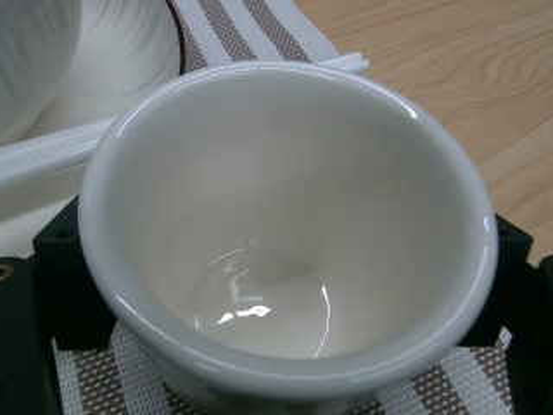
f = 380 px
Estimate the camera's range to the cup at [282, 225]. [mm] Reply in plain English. Relative to the camera, the cup at [282, 225] sits at a depth of 112 mm.
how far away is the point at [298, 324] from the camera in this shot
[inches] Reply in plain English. The point at [298, 324] is at a depth of 4.2 in.
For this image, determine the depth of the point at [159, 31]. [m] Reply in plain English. Measured from the camera, the point at [159, 31] is 0.144 m away.
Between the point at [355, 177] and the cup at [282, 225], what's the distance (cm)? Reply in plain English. The cup at [282, 225] lies at a distance from the point at [355, 177] of about 2.7 cm.
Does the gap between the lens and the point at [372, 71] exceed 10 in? No.
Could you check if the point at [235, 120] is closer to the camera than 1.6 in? No.
